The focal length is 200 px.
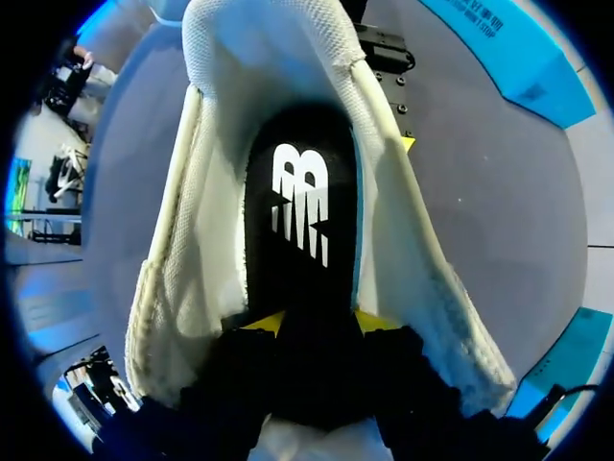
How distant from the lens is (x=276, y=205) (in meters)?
0.098

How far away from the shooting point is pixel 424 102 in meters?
0.132

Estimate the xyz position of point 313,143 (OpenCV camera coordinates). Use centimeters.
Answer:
(-0.4, -4.6, 9.4)

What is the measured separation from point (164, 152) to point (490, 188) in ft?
0.990

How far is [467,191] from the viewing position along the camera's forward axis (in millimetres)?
131

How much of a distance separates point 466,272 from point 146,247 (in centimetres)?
28.0

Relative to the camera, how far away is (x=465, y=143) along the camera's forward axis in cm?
13.1

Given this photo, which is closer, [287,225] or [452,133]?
[287,225]

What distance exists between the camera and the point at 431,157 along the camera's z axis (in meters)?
0.132

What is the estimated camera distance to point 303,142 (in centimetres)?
9.4

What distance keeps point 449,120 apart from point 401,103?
90mm

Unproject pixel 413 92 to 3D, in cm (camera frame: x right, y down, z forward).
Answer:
(8.3, -12.8, 13.2)

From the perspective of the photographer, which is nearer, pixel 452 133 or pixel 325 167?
pixel 325 167

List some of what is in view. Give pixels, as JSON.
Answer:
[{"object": "black insole", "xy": [303, 210]}]

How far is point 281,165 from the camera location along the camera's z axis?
96mm

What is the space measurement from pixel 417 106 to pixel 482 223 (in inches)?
4.47

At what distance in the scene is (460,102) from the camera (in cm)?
13.1
